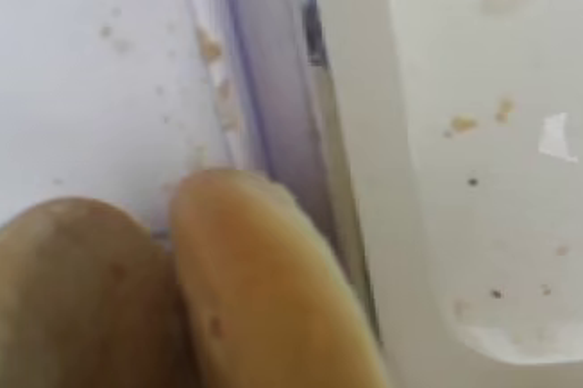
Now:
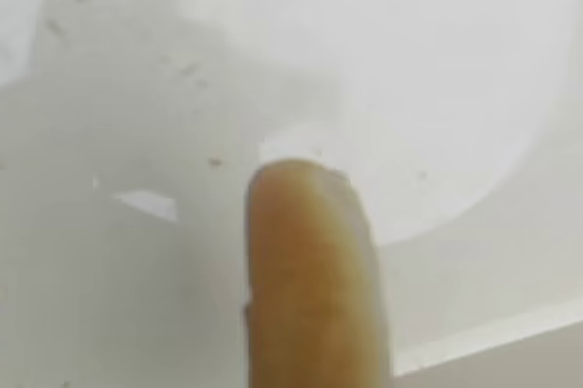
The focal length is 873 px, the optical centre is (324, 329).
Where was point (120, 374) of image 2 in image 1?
out of view
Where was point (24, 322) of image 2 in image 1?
[536, 157]
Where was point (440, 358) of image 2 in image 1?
out of view
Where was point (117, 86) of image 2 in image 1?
out of view
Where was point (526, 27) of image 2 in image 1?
out of view
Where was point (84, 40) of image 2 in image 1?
out of view
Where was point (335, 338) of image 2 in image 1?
moved
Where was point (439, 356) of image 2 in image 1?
out of view
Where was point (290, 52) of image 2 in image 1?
out of view
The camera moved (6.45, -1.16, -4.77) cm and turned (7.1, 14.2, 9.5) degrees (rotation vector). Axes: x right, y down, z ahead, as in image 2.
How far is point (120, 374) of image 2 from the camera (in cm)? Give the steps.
Match in image 1: out of view, so can't triangulate
Depth: about 21.7 cm
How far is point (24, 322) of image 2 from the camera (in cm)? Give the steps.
Match in image 1: (536, 157)
Lens distortion: small
With the camera's turn undone = (536, 157) rotated by (-7.1, -14.2, -9.5) degrees = (294, 257)
Parallax in x = 294 - 24 = 270 px
Pixels from centre = 294 - 324 = -30 px
Depth = (focal length * move right - pixels from centre * move ahead) / parallax = (873 * 6.45 - (-30) * (-4.77)) / 270 = (5630.85 - 143.1) / 270 = 5487.75 / 270 = 20.3 cm
